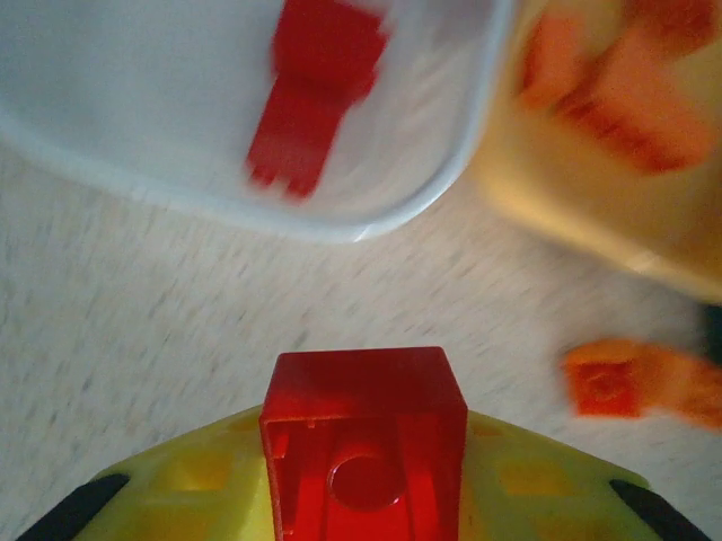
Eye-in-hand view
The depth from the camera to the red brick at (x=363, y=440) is 7.2 cm.
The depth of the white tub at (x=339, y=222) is 14.1 cm.
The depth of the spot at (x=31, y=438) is 18.6 cm.
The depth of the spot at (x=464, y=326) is 21.9 cm.
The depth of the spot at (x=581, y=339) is 23.2 cm.
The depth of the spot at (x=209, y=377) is 19.8 cm.
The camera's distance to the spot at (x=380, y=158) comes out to 20.6 cm.
